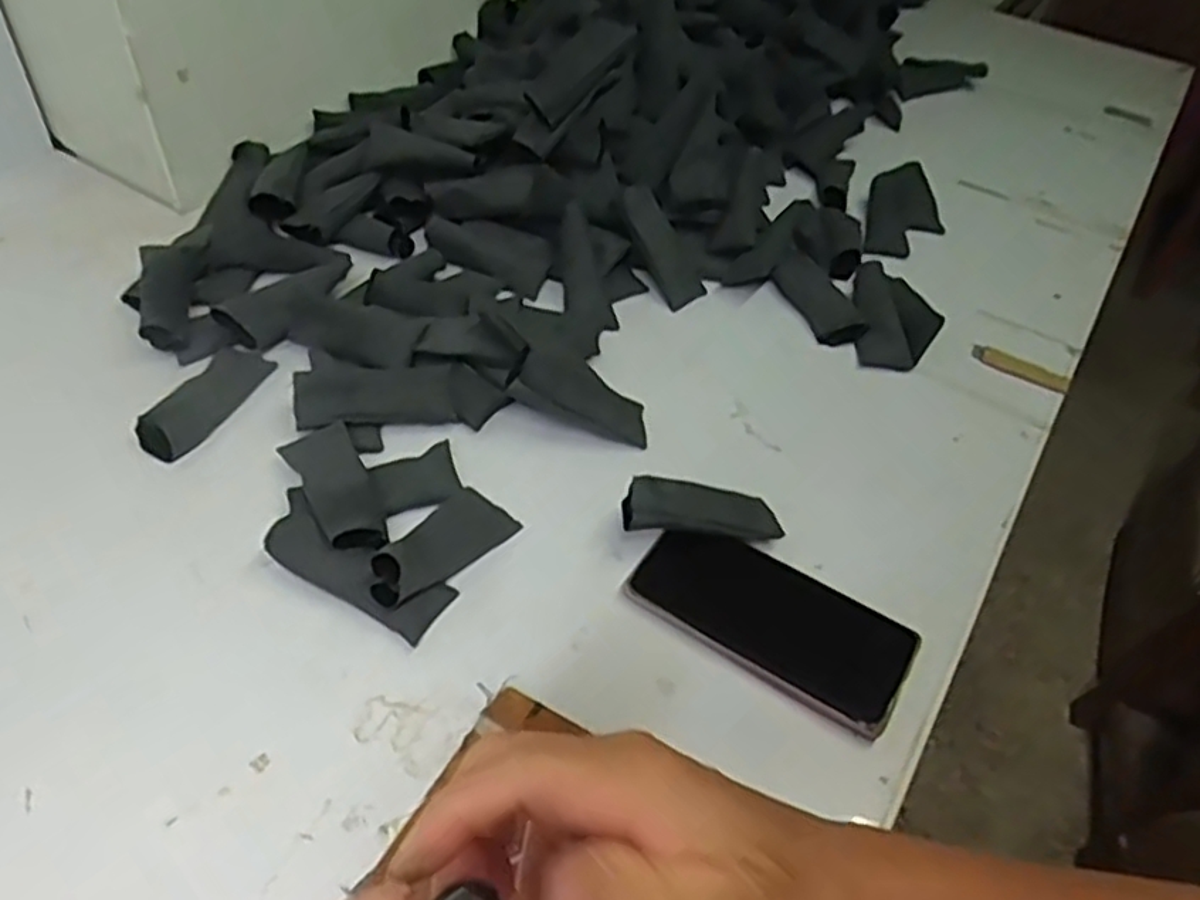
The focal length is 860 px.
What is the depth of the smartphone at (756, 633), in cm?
50.0
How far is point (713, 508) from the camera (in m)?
0.518
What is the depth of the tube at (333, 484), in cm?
51.2
